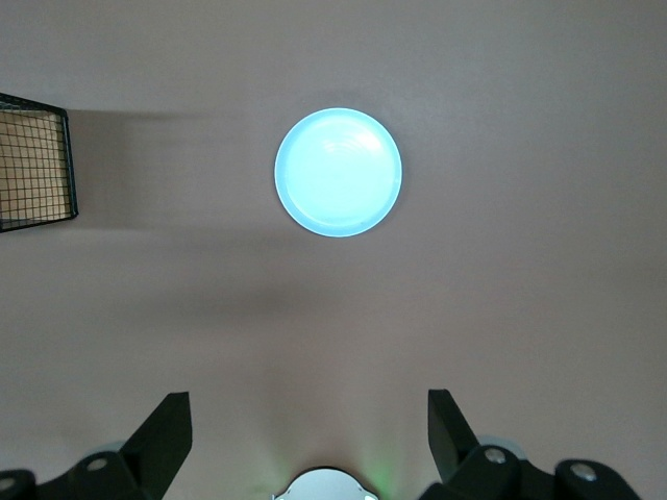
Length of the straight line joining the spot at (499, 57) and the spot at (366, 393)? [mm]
It comes to 556 mm.
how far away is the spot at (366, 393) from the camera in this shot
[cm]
Looks like 67.6 cm.
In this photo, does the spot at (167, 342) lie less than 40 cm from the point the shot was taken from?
no
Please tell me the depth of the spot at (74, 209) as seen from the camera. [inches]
Roughly 23.5 in from the viewpoint.
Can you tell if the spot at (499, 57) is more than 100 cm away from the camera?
no
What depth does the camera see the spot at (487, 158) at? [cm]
59.9 cm from the camera.
